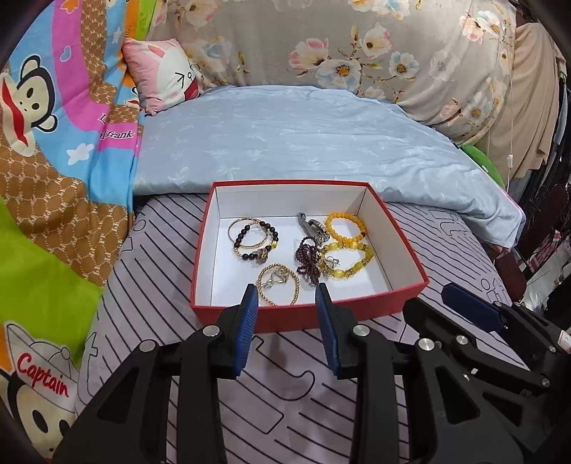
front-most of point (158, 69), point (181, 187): point (181, 187)
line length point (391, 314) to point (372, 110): 91 centimeters
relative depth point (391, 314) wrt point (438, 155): -37 centimeters
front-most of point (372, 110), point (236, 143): point (236, 143)
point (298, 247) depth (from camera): 28 centimeters
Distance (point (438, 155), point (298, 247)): 66 centimeters
